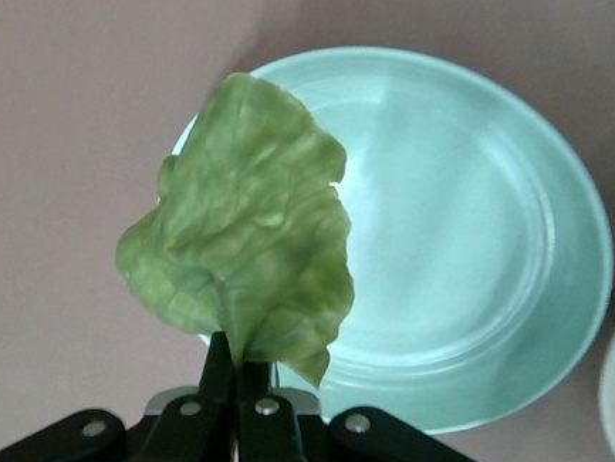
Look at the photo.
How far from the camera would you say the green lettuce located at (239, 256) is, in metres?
Approx. 0.138 m
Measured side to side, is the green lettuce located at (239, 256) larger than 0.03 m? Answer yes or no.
Yes
